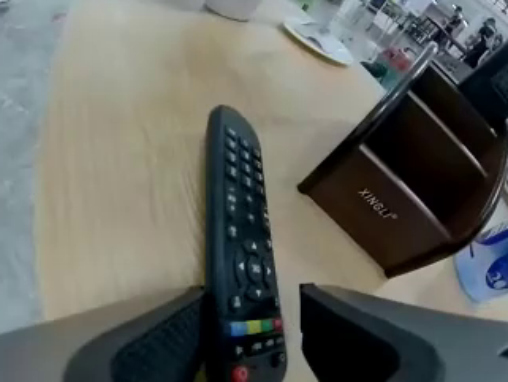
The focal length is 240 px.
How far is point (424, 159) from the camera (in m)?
0.151
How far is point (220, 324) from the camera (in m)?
0.079
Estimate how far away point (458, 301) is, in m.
0.175
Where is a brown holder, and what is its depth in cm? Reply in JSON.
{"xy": [420, 143], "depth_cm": 14.9}
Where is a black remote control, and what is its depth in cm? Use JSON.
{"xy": [244, 330], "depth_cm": 8.3}
